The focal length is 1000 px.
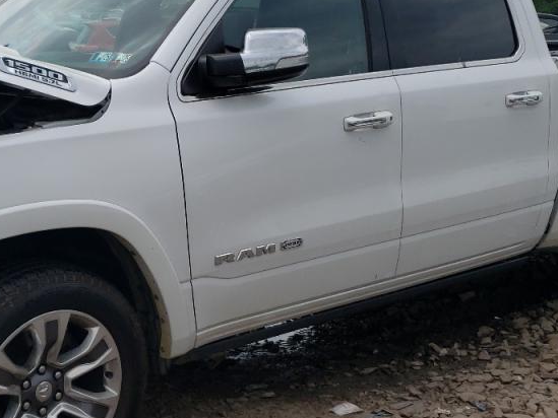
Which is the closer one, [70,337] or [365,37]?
[70,337]

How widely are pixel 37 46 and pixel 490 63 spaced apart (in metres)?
2.09

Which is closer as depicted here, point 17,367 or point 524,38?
point 17,367

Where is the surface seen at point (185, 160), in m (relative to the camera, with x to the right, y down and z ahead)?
(-0.33, -0.17, 3.51)

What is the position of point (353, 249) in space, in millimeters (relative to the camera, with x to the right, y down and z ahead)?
(298, 163, 4109)

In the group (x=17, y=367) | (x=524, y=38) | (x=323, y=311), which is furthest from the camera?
(x=524, y=38)

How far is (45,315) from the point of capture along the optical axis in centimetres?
319

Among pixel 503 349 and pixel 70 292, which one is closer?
pixel 70 292

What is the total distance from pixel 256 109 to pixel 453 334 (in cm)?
215

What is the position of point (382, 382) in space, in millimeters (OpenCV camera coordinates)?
(470, 800, 4641)

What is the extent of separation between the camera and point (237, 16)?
3820mm

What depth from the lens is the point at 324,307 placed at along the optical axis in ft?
13.6

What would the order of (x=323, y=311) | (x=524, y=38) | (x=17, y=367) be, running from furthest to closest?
(x=524, y=38)
(x=323, y=311)
(x=17, y=367)

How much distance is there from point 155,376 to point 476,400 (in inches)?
55.4

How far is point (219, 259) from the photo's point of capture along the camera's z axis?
3656 millimetres

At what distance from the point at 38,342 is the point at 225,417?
4.04ft

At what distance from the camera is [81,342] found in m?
3.36

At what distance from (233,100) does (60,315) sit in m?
1.03

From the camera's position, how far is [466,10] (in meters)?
4.72

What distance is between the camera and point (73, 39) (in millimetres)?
3913

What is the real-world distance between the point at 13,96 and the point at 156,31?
2.36 ft

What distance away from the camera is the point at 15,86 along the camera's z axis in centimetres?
306

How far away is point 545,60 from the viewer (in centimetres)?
497
